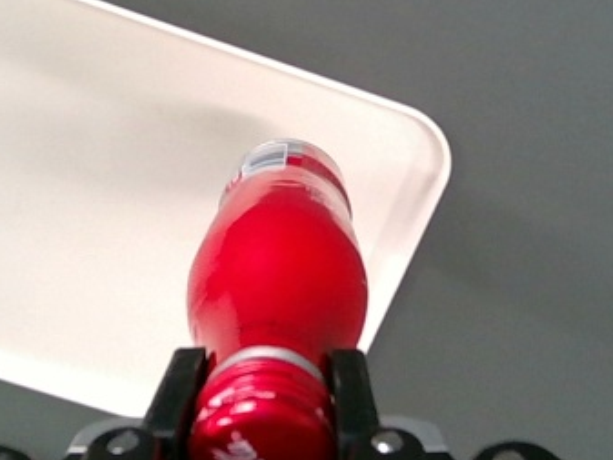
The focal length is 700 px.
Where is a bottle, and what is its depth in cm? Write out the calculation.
Location: (279, 295)
Endpoints: (193, 338), (357, 338)
Size in pixels = 357 - 193 = 164 px
Actual size ≈ 3.9 cm
Depth = focal length × actual size / size in pixels = 700 × 3.9 / 164 = 16.6 cm
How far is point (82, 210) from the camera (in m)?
0.41
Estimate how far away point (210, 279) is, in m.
0.17
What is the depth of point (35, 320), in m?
0.44
